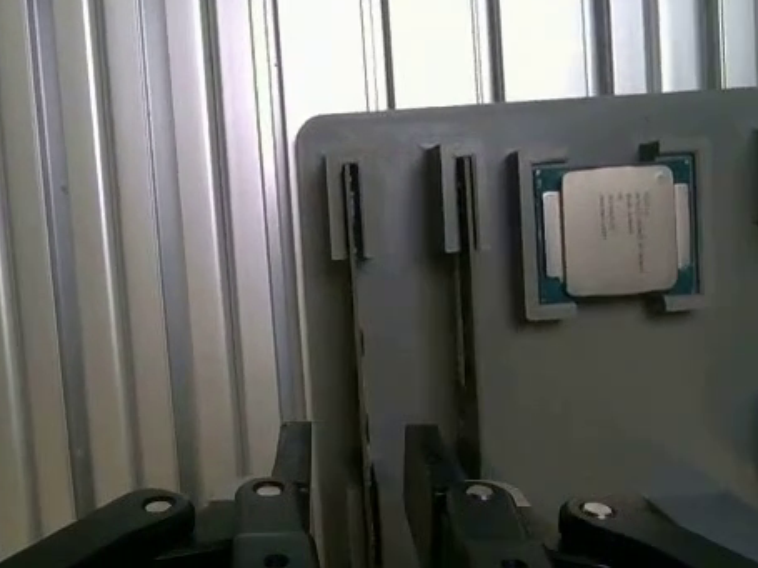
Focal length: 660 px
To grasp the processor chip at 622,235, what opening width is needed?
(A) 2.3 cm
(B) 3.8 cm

B

